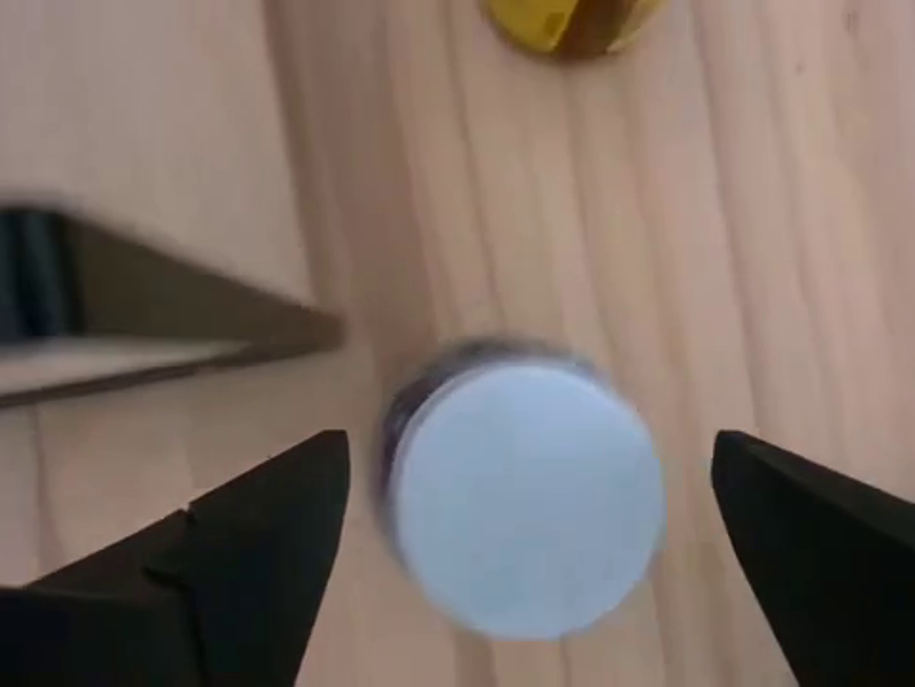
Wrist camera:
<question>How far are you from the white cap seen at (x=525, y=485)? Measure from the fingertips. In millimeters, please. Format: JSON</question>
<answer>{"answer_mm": 6}</answer>
